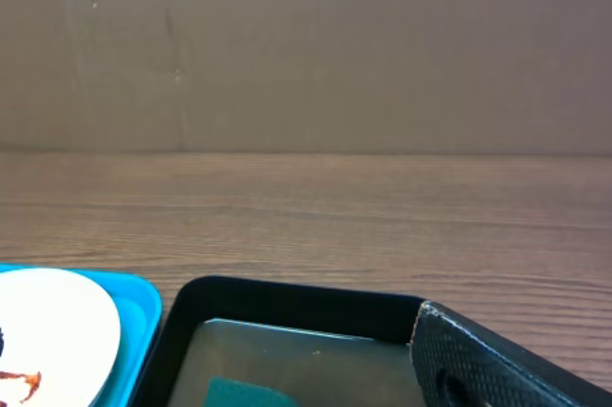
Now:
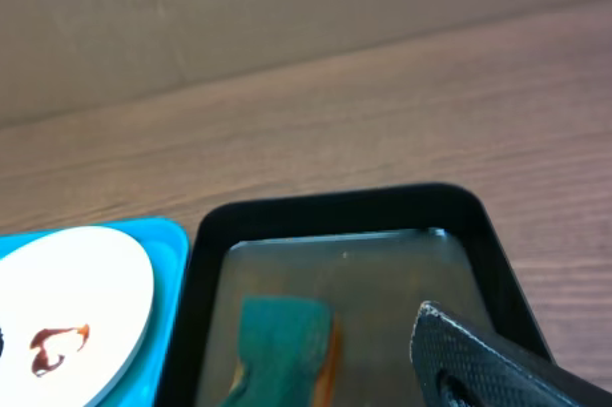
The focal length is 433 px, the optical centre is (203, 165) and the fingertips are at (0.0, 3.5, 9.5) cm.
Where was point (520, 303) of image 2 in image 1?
out of view
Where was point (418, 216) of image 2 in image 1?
[394, 327]
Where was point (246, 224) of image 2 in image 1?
[224, 300]
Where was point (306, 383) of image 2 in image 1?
out of view
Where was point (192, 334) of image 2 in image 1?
[150, 404]
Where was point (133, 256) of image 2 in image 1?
[102, 310]
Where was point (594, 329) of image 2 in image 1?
out of view
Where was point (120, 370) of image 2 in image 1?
out of view
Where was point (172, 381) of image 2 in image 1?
out of view
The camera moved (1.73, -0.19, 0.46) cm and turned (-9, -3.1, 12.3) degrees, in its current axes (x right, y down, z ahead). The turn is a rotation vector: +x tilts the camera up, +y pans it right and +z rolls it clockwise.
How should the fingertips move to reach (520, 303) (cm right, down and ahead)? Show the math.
In image 1: out of view, so can't triangulate
Estimated depth ≈ 21.4 cm
Right of the camera ≈ 15.9 cm
Down from the camera ≈ 6.9 cm
From the fingertips = (right, down, depth) - fingertips = (15.9, 6.9, 21.4) - (0.0, 3.5, 9.5) = (15.9, 3.4, 11.9) cm
Between the fingers? no
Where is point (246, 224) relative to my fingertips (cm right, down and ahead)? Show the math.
In image 1: (224, 300)
Lens distortion: small
Without the rotation = (224, 300) rotated by (9, 3.1, -12.3) degrees = (267, 220)
Disparity in x = 267 - 246 = 21 px
Pixels from centre = 267 - 203 = 64 px
Depth = (focal length * move right - pixels from centre * move ahead) / disparity = (433 * 1.73 - 64 * 0.46) / 21 = (749.09 - 29.44) / 21 = 719.65 / 21 = 34.3 cm
Right of the camera = (x - centre x) * depth / focal length = (246 - 203) * 34.3 / 433 = 3.4 cm
Down from the camera = (y - centre y) * depth / focal length = (224 - 165) * 34.3 / 433 = 4.7 cm
From the fingertips = (right, down, depth) - fingertips = (3.4, 4.7, 34.3) - (0.0, 3.5, 9.5) = (3.4, 1.2, 24.8) cm
Between the fingers? no
